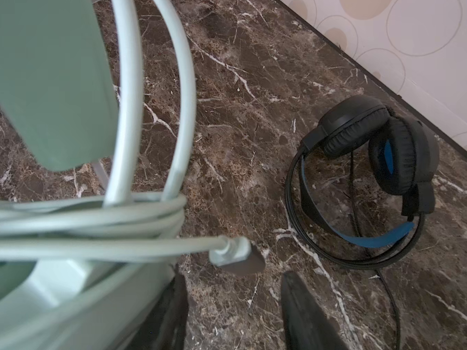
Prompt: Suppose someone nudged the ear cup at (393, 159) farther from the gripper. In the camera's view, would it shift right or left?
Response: right

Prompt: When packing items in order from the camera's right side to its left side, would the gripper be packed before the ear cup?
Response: no

